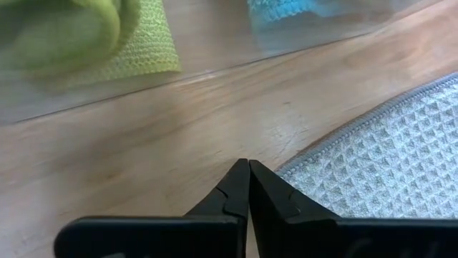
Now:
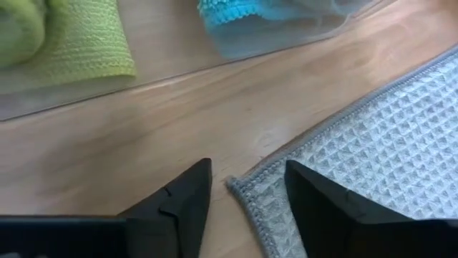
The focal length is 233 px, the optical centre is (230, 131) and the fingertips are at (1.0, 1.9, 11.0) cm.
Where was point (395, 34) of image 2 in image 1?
[439, 26]
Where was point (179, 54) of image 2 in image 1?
[219, 48]
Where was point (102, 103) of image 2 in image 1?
[145, 96]
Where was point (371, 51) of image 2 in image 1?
[414, 43]
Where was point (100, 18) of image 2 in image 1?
[148, 11]
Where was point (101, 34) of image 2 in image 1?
[149, 28]
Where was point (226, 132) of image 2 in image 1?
[263, 125]
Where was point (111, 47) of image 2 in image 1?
[158, 43]
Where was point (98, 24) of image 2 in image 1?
[146, 17]
